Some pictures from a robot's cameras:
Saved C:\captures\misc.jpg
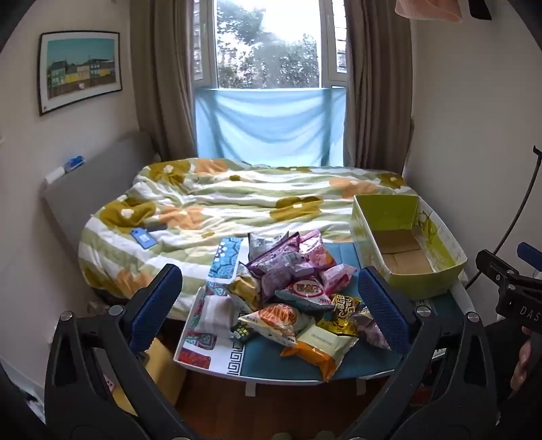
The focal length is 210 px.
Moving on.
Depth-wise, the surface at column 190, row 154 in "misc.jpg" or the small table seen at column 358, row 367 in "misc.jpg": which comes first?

small table seen at column 358, row 367 in "misc.jpg"

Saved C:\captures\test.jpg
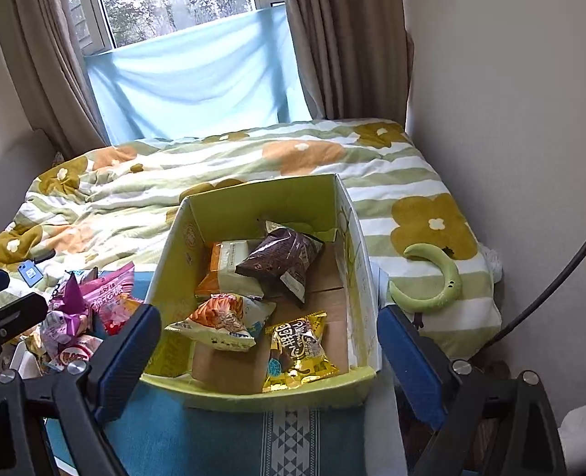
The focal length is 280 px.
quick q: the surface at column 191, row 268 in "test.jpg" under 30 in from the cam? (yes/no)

yes

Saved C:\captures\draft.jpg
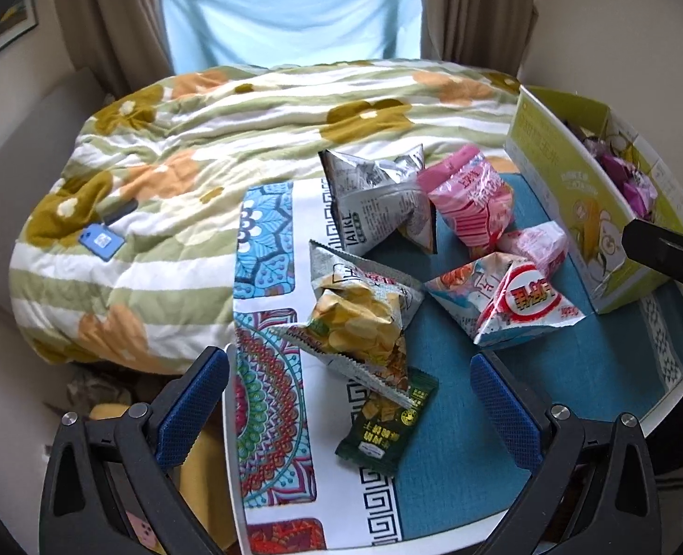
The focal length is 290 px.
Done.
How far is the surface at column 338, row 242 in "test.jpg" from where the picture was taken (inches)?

18.0

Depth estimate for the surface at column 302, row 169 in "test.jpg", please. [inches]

38.4

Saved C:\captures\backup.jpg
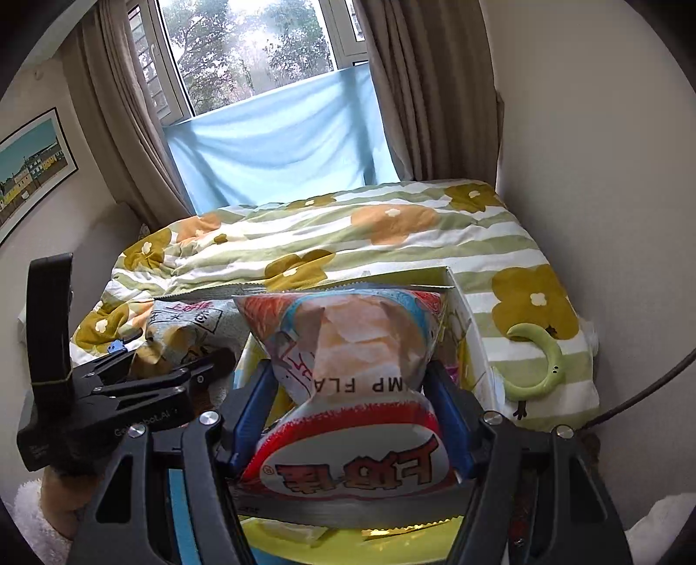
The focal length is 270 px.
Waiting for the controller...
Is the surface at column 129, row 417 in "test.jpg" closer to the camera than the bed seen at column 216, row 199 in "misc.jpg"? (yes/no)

yes

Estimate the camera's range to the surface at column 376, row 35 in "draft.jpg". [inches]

40.0

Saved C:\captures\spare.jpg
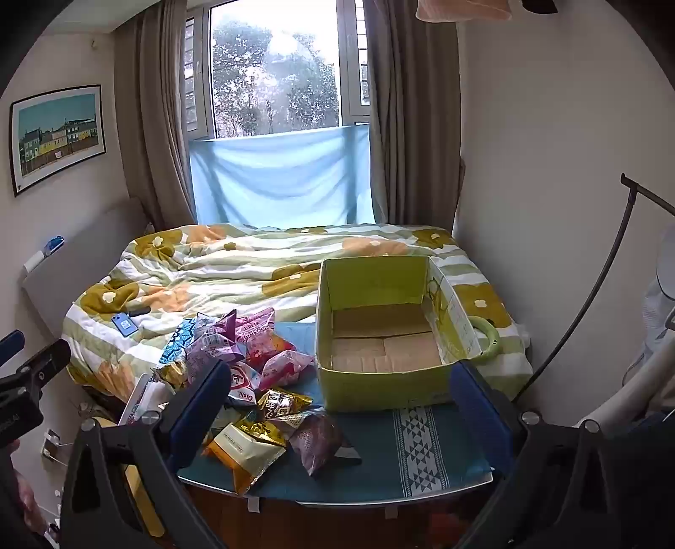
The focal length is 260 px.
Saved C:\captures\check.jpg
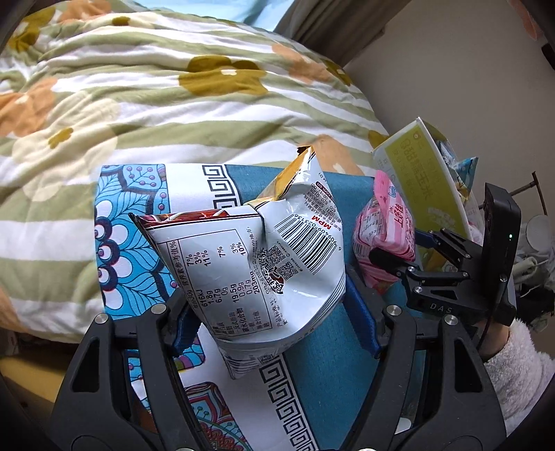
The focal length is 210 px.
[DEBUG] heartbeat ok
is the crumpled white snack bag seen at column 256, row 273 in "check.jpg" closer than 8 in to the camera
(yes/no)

yes

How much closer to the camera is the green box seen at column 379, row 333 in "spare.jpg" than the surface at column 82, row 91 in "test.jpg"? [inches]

20.4

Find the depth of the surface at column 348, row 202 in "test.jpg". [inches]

14.7

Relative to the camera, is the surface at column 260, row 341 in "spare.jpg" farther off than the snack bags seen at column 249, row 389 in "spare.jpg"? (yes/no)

yes

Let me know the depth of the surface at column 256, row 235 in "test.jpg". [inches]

18.8

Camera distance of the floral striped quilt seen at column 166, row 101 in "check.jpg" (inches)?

16.3

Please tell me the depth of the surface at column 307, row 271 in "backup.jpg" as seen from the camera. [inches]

32.7

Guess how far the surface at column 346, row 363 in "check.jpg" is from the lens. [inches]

7.6

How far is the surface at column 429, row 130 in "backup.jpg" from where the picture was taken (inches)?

39.9

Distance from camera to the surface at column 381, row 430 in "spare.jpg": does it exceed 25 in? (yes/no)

no

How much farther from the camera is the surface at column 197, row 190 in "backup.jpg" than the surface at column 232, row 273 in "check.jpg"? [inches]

50.8

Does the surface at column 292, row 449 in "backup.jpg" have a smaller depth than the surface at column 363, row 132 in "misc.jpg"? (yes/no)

yes

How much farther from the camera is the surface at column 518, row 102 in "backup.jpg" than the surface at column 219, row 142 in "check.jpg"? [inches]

9.0

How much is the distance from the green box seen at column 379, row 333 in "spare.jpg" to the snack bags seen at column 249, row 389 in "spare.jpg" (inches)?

11.7

